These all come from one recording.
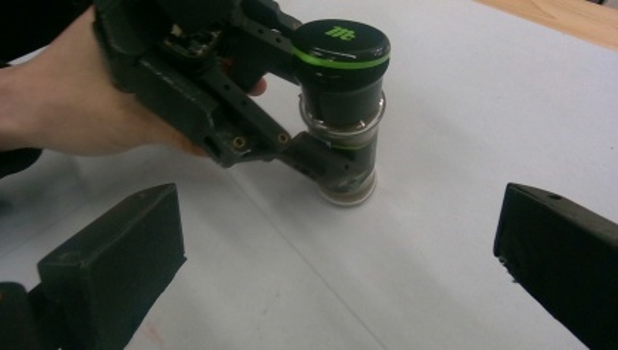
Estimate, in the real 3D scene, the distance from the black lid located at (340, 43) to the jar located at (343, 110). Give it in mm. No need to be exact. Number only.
27
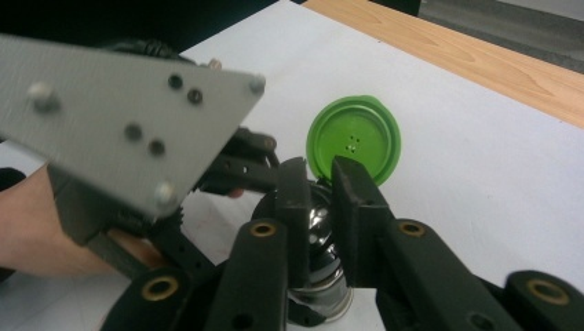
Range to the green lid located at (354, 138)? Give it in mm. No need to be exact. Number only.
128
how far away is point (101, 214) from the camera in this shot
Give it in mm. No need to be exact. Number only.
92
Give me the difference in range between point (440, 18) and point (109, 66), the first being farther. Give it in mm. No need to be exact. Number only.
1205
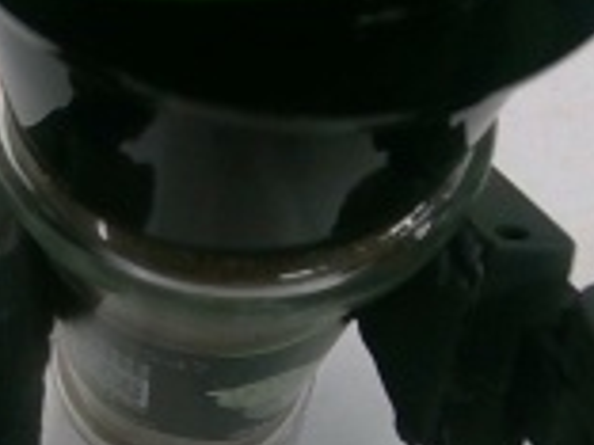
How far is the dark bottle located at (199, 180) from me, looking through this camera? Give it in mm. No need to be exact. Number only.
46
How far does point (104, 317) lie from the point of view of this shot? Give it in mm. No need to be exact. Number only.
66
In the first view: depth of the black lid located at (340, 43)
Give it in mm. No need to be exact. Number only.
122
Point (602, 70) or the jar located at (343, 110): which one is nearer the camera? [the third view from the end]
jar located at (343, 110)
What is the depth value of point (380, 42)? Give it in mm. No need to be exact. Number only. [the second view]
352
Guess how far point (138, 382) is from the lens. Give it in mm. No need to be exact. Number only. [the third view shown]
78
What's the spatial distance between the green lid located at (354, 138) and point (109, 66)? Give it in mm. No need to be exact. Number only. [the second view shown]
94
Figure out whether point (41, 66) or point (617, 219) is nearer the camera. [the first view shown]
point (41, 66)
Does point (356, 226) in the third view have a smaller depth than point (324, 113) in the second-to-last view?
Yes.
